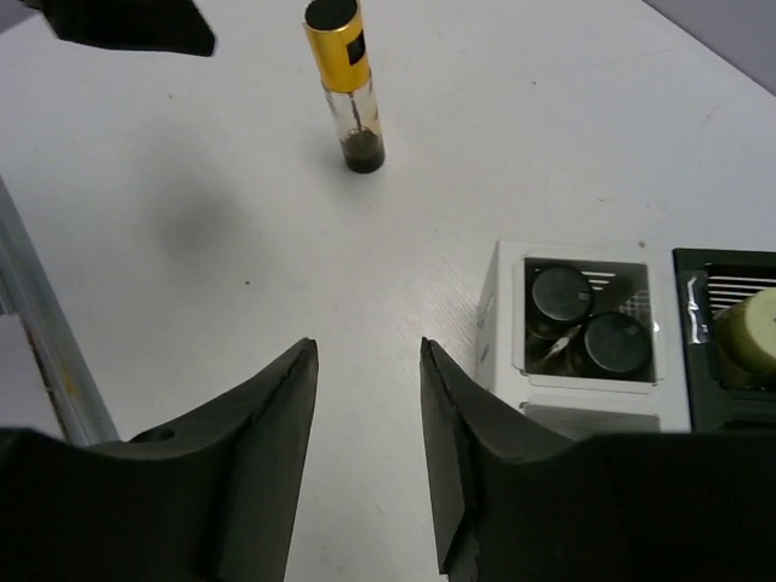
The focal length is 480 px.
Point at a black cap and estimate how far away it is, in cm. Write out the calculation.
Pixel: (563, 294)
Edges: (530, 297), (593, 297)
Size in the image = 593 − 530 = 63 px
Physical size ≈ 3.7 cm
Distance from the camera = focal length × physical size ÷ size in the image = 480 × 3.7 ÷ 63 = 28.2 cm
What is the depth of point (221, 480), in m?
0.064
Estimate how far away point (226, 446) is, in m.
0.069
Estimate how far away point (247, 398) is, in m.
0.095
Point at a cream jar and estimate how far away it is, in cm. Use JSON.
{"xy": [752, 334], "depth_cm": 26.8}
